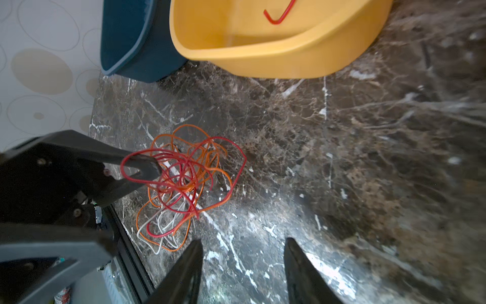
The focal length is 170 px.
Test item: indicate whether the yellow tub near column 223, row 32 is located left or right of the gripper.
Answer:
Left
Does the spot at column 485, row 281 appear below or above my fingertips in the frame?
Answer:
Below
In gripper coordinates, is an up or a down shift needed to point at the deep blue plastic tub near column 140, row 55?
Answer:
Up
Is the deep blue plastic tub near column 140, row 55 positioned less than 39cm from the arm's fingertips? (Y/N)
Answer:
Y
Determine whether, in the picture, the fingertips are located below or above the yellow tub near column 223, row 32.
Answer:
Below
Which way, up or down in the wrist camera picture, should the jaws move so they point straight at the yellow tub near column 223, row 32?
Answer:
Up
